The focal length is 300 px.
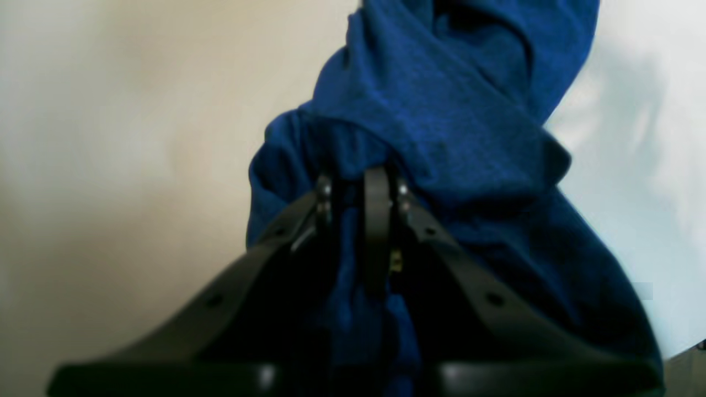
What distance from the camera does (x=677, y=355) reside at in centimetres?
16.1

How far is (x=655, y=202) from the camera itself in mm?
174

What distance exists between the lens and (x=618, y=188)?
6.95 inches

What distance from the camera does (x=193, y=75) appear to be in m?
0.193

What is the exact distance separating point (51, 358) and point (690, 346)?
362 mm

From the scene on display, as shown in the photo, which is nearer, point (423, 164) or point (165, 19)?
point (423, 164)

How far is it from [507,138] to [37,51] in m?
0.298

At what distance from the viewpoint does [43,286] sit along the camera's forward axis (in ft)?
0.571

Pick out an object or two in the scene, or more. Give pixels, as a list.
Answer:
- t-shirt (441, 111)

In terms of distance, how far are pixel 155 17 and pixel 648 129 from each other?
32.6 centimetres

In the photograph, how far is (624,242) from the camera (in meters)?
0.171

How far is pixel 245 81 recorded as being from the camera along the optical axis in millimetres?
192

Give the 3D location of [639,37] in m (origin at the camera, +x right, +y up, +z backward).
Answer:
(0.181, 0.106, -0.189)

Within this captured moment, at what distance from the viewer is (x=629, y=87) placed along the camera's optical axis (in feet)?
0.609

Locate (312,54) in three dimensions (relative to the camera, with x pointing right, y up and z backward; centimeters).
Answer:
(-3.0, 9.6, -19.4)

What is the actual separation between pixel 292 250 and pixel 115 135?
18.0 centimetres

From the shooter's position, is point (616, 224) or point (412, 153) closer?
point (412, 153)
